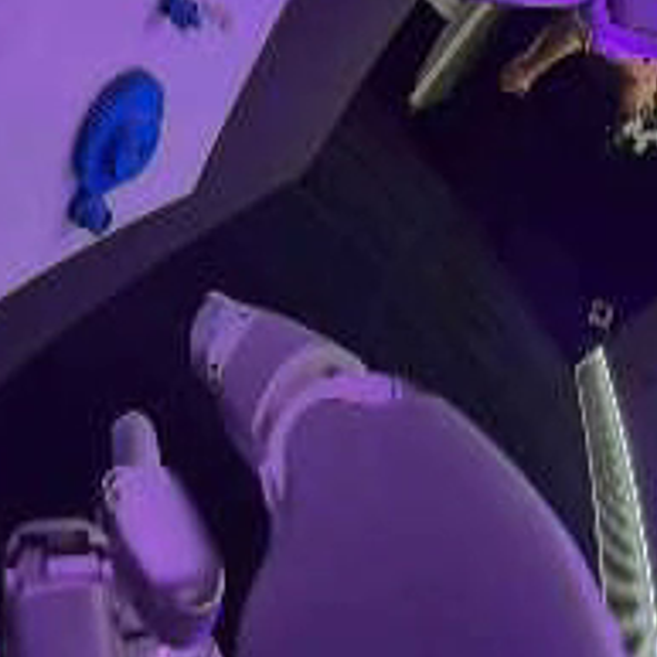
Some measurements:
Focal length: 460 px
The estimated distance from the knob located at (114, 134) to point (556, 437) is 220 cm.
Of the knob located at (114, 134) and point (556, 437), the camera is farther from point (556, 437).
Seen from the camera, point (389, 263) lies at a depth of 169 cm.
In camera coordinates, point (651, 491) has a depth of 177 cm.
For point (451, 270) versus point (505, 250), the deeper object is point (505, 250).
The z-distance from the camera to point (628, 525) is 171 cm.
Measured in 3D, the distance from point (389, 263) to point (651, 491) is 144 cm.
The actual distance between point (233, 69) and point (505, 250) is close to 248 cm.
